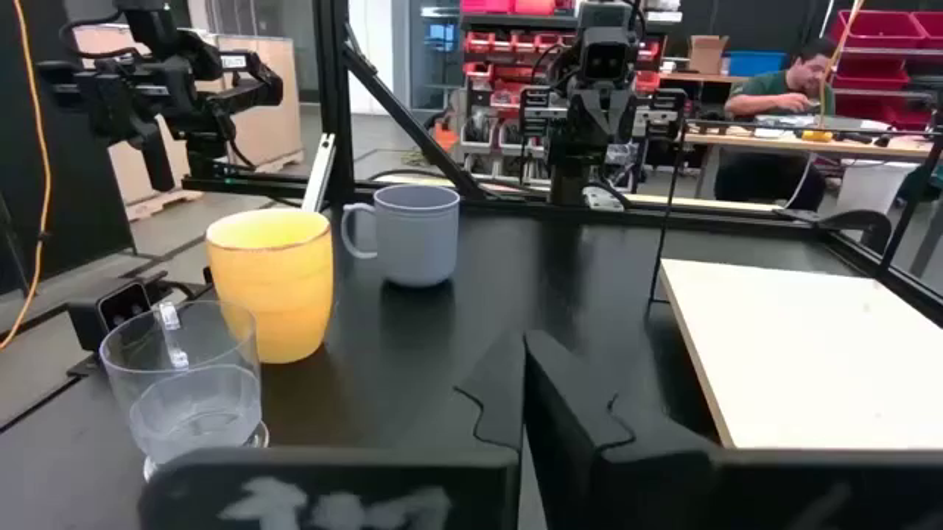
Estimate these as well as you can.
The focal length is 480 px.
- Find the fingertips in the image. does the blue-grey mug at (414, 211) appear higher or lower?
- higher
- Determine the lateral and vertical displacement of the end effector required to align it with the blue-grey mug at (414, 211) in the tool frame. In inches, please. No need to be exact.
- left: 3 inches, then down: 2 inches
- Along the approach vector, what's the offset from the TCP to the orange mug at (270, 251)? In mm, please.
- 200 millimetres
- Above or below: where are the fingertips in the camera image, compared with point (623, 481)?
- above
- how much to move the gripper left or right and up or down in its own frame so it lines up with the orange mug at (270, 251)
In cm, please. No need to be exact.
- left: 15 centimetres, then down: 4 centimetres
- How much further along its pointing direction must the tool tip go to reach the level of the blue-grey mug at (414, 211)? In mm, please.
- 339 millimetres
